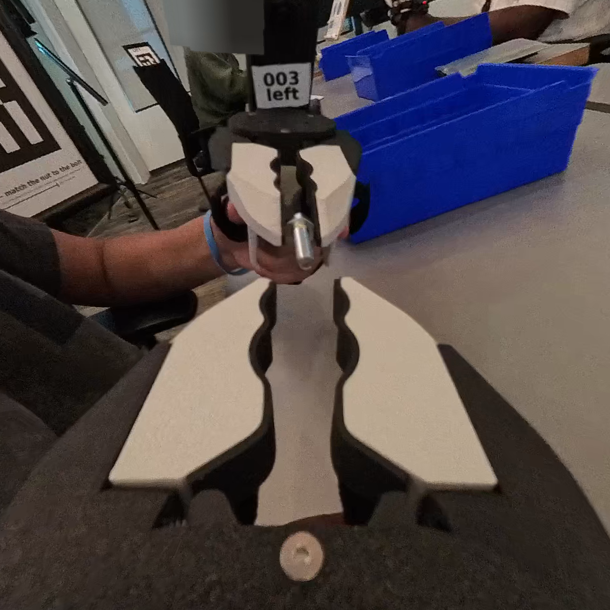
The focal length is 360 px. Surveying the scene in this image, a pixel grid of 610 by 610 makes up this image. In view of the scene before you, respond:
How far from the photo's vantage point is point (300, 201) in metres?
0.236

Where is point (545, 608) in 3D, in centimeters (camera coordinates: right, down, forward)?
(3.0, 3.8, 4.4)

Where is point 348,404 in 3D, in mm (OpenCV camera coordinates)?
(9, 21, 77)

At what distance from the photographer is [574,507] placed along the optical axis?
0.058 m

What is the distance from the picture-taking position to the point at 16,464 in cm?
20.4

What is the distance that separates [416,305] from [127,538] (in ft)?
0.977

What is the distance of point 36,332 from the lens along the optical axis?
0.942 feet

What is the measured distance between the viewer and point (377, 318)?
0.338 ft

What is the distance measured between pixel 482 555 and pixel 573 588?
14mm

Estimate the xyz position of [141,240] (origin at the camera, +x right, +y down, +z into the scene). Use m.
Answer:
(-0.206, -0.082, 0.452)

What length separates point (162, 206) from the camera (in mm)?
3609

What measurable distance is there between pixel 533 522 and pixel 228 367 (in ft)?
0.214

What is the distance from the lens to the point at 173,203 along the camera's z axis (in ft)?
11.686

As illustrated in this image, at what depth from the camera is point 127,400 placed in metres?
0.077

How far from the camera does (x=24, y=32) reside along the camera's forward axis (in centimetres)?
274.4

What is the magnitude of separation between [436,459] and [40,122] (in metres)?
0.721
